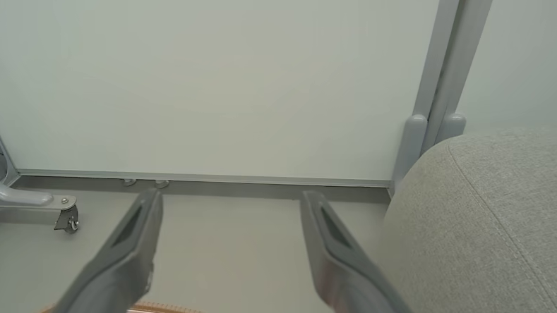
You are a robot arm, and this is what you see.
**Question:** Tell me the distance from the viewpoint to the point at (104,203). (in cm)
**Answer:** 89.5 cm

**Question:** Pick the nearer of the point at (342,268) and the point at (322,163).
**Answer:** the point at (342,268)

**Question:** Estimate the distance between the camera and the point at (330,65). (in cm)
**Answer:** 73.4 cm

